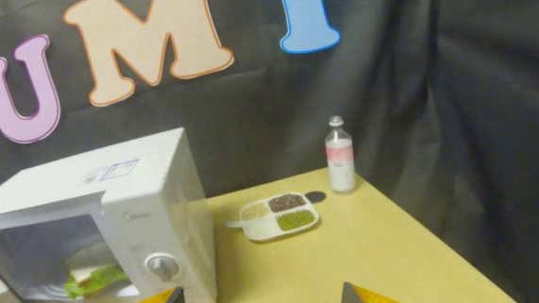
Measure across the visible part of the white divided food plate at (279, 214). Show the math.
Real size: about 16.4 cm
Opposite edges: (239, 227), (312, 206)
Size in the image = sqrt((312 - 239)^2 + (227 - 206)^2) = 76 px
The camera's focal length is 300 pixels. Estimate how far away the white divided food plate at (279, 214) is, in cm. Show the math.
Depth = focal length * real size / size in the image = 300 * 16.4 / 76 = 64.7 cm
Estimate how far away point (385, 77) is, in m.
0.731
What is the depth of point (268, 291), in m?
0.446
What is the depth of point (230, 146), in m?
0.750
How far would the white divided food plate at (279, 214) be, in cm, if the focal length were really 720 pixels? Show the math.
Depth = focal length * real size / size in the image = 720 * 16.4 / 76 = 155.4 cm
